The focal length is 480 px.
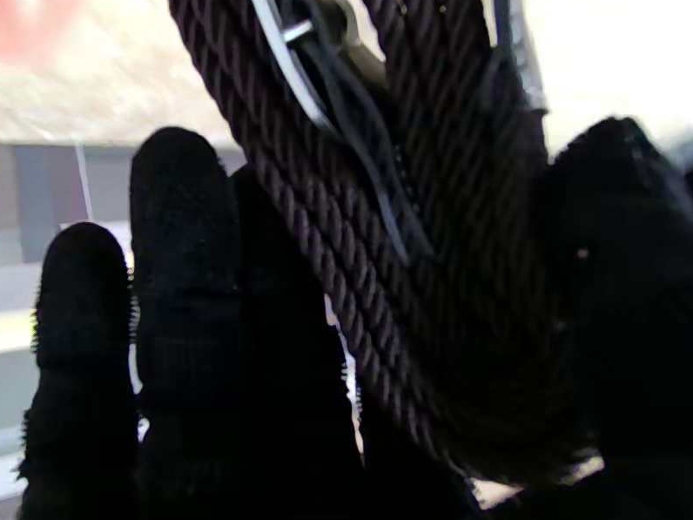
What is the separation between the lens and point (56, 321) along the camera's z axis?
0.283 feet

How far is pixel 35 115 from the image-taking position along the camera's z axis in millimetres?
358

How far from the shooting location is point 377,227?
88 mm

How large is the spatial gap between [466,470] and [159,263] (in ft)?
0.228

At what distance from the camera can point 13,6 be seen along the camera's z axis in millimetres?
254

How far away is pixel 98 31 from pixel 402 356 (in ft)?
1.017

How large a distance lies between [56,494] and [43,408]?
0.017 metres

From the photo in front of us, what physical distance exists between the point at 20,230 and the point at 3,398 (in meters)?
0.136

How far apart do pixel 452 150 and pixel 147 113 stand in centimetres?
38.4

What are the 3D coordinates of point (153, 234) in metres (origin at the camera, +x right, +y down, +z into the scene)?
(-0.035, -0.005, 0.083)

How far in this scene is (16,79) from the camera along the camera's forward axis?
12.30 inches

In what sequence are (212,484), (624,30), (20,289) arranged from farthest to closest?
(624,30)
(20,289)
(212,484)

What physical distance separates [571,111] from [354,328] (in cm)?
64.4

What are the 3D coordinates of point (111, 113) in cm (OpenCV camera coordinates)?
(-19.9, -12.3, 38.4)

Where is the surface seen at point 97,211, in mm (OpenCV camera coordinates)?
(-224, -44, 404)

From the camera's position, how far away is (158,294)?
0.271 feet

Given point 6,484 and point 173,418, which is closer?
point 173,418

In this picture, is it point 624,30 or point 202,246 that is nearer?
point 202,246

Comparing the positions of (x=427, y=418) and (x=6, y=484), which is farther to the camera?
(x=6, y=484)

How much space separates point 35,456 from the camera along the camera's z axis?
3.22 inches

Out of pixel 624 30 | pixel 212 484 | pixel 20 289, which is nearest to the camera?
pixel 212 484

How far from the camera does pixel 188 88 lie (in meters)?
0.381

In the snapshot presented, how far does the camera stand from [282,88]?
0.080m
